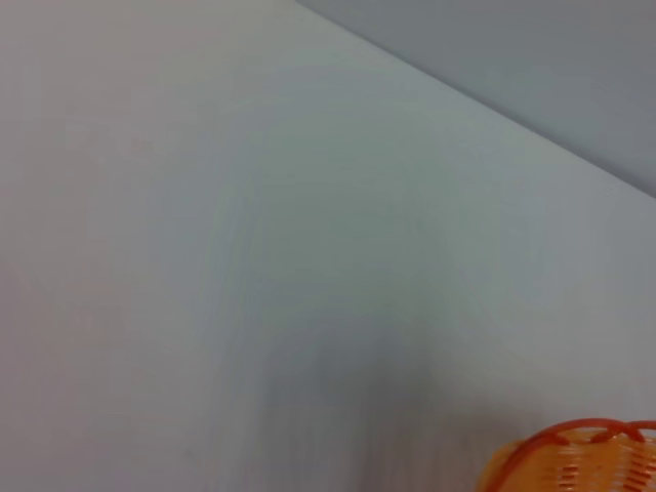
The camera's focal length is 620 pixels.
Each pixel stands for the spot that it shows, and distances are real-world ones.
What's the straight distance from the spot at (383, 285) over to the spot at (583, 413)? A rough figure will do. 123 mm
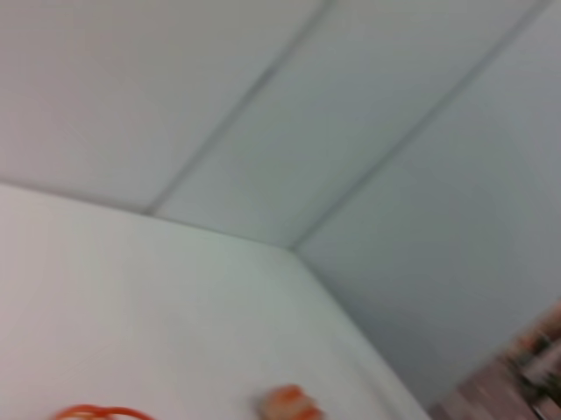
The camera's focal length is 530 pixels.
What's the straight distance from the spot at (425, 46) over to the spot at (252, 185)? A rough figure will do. 294 mm
